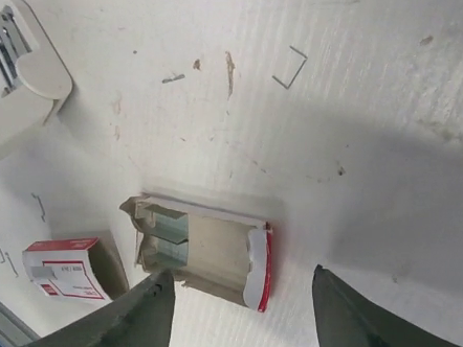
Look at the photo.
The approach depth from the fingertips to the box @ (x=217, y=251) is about 0.03 m.
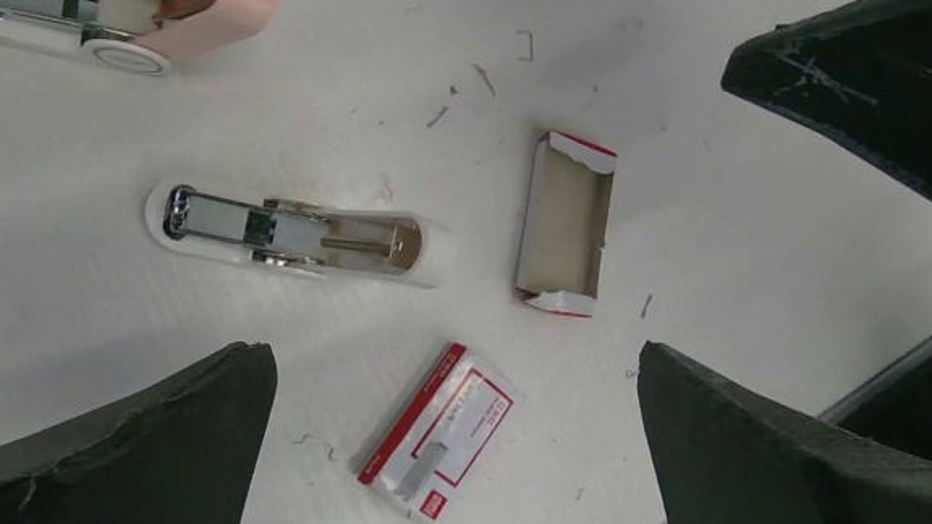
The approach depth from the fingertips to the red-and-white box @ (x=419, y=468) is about 0.02 m.
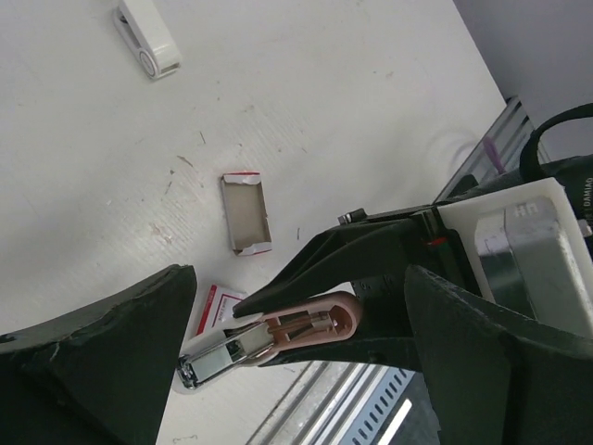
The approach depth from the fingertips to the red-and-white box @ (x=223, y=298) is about 0.07 m.
